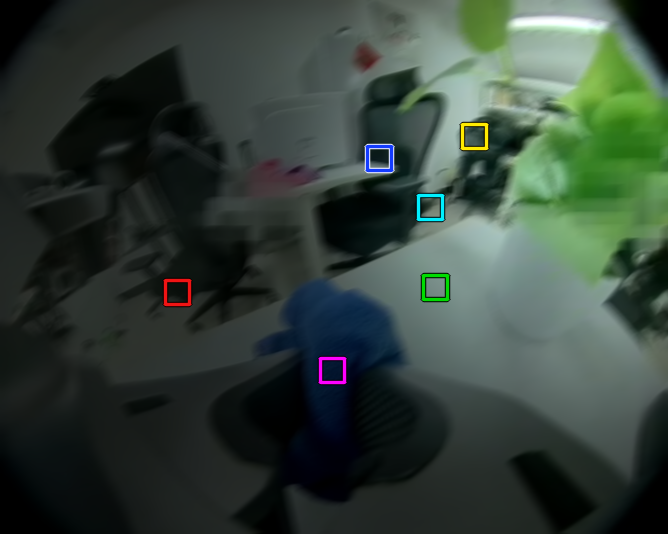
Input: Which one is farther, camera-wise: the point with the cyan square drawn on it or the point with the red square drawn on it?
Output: the point with the cyan square drawn on it
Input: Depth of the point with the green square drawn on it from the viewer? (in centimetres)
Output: 15.1 cm
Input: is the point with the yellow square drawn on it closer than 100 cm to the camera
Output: nope
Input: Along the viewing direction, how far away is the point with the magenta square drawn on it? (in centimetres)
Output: 6.4 cm
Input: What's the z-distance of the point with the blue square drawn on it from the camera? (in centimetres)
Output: 86.6 cm
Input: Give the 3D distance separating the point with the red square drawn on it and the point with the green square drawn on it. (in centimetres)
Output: 102.4 cm
